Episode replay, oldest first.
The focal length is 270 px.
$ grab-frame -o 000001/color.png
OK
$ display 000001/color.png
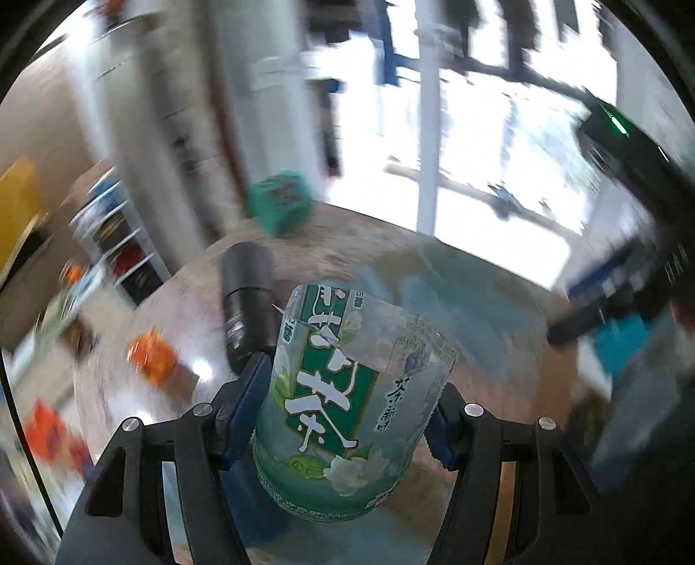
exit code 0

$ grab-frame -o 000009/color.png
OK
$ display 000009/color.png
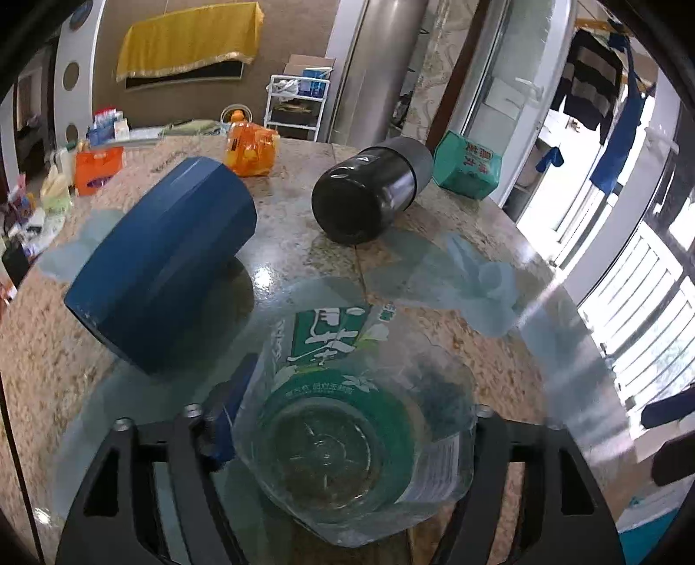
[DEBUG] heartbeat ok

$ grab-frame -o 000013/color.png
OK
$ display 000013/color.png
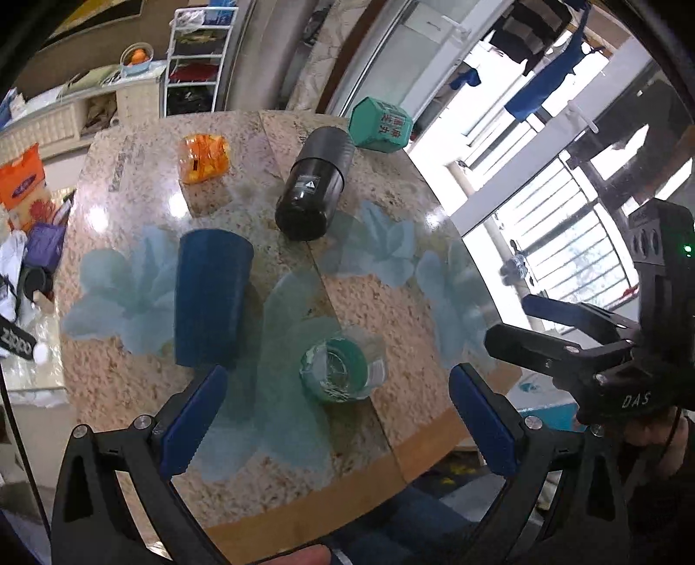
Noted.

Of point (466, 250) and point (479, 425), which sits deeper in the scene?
point (466, 250)
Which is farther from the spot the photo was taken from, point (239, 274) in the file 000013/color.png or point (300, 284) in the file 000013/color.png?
point (300, 284) in the file 000013/color.png
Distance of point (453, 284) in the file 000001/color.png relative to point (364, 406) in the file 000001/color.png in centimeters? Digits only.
32.4
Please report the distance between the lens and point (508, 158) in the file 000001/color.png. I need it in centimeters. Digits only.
174.7
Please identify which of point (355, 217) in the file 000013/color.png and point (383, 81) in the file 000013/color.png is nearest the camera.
point (355, 217) in the file 000013/color.png
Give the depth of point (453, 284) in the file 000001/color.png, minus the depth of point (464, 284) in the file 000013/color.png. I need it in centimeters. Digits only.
-7.1
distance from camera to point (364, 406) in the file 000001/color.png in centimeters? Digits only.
6.9
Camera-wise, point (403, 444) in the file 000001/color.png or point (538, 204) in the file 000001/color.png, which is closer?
point (403, 444) in the file 000001/color.png
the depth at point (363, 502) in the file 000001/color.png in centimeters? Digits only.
7.0
